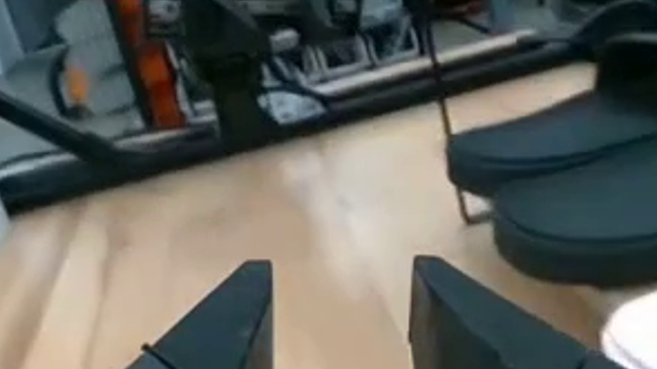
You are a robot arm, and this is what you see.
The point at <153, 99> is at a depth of 2.70 m.
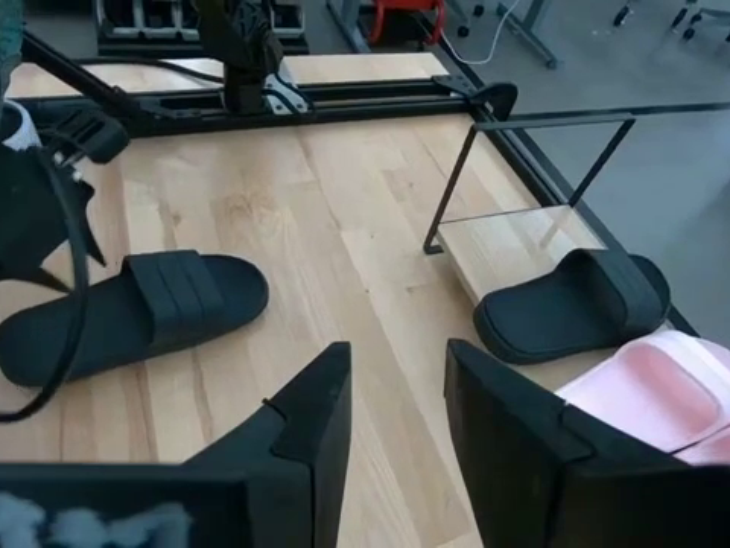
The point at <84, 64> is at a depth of 0.72 m.
